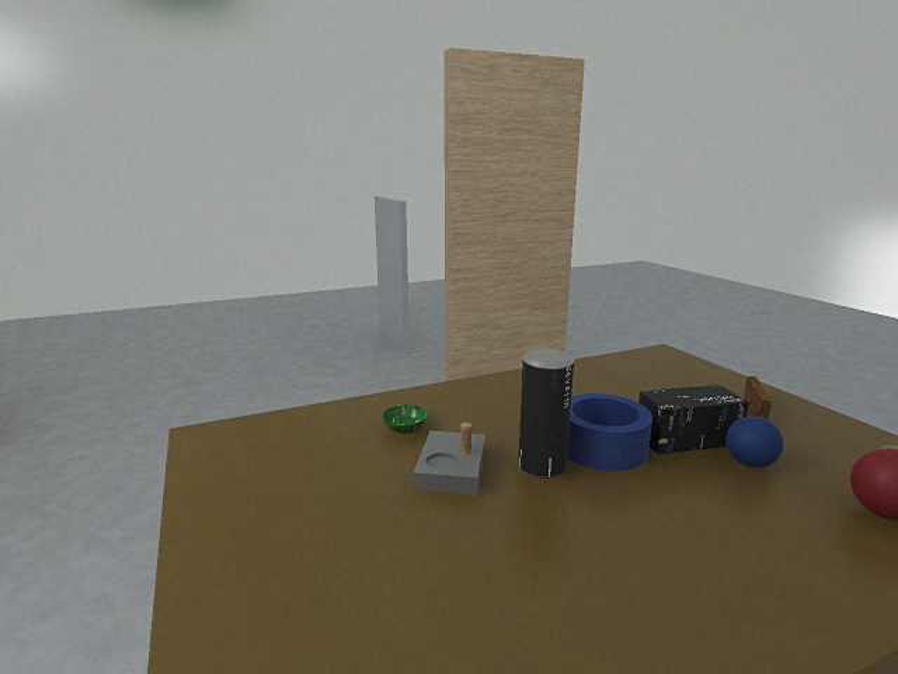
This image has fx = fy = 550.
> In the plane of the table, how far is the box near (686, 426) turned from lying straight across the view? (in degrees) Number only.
11
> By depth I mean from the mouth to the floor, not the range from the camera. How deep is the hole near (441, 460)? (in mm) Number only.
5
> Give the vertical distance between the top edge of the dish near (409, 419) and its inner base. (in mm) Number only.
13
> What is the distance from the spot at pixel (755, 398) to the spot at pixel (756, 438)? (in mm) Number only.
177
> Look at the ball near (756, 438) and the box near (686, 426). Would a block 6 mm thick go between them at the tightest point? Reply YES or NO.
YES
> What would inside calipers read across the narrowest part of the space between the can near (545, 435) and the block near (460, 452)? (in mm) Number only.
40
